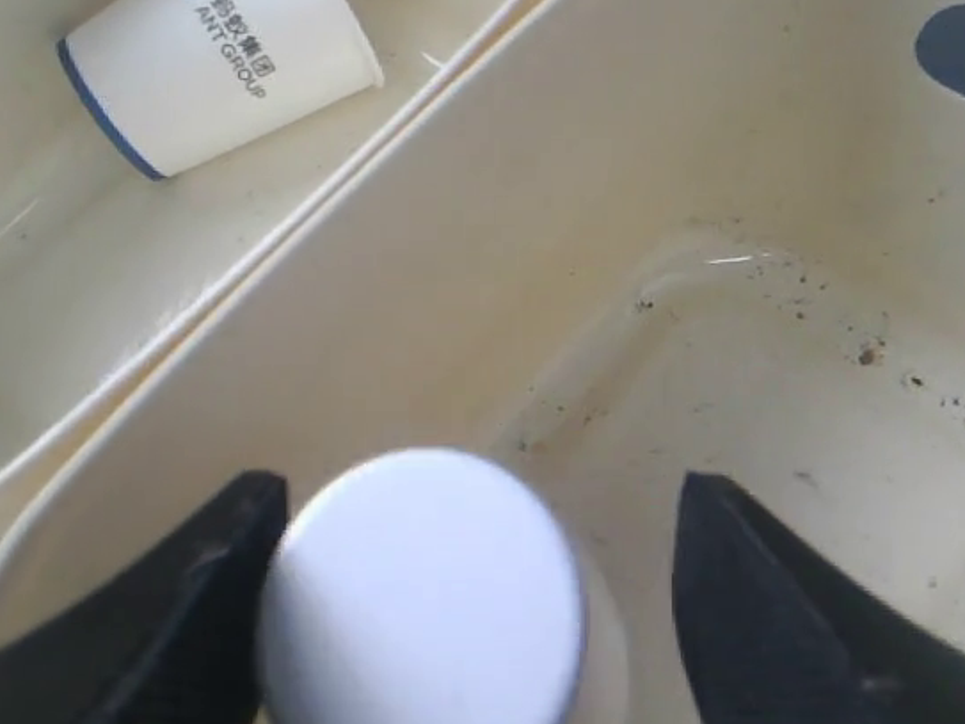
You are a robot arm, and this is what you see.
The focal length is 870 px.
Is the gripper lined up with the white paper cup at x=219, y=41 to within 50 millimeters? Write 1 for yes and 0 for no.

0

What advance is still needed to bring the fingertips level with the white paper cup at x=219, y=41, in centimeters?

Something like 18.3 centimeters.

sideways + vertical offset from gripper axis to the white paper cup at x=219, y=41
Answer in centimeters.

You'd move 8.1 centimeters left and 5.2 centimeters up.

